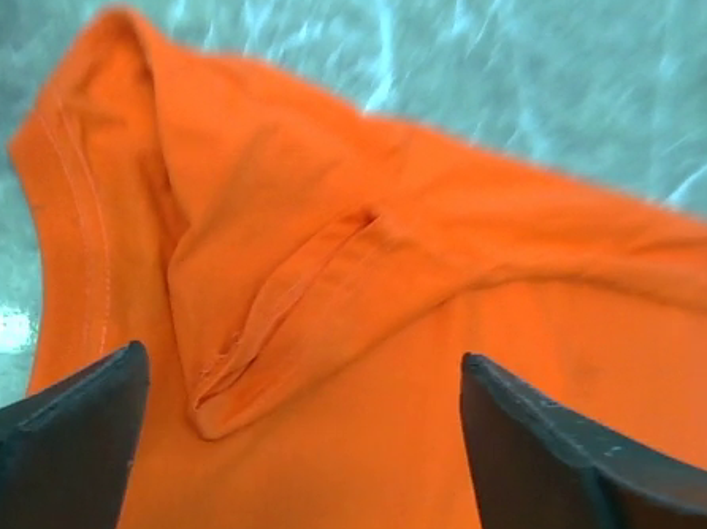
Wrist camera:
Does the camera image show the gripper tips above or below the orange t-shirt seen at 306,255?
In the camera image, the gripper tips are below the orange t-shirt seen at 306,255.

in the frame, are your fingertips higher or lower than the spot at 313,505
In the frame, the fingertips appear higher than the spot at 313,505.

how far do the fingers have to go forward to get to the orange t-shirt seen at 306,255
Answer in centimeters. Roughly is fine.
The axial distance from the jaws to the orange t-shirt seen at 306,255 is 13 centimeters.

